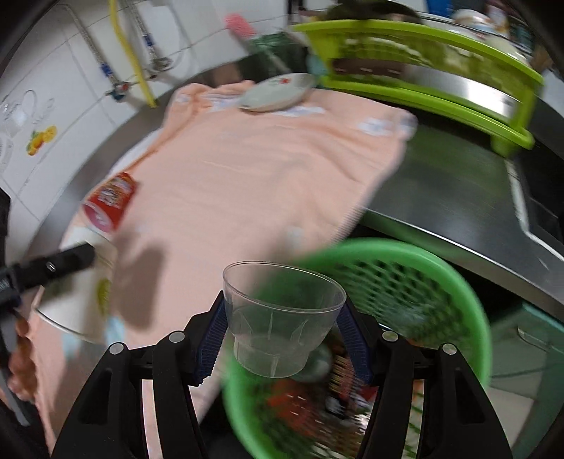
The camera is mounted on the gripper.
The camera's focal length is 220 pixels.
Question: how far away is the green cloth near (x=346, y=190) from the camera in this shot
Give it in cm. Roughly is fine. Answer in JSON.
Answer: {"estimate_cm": null}

Question: Order the spot at pixel (x=435, y=355) and the green basket near (x=458, y=300) by distance to the camera: which is closest? Answer in JSON.
Answer: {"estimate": "spot at pixel (x=435, y=355)"}

Question: What is the depth value of the spot at pixel (x=341, y=85), in cm? Roughly is fine. Answer in JSON.
Answer: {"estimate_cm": 29}

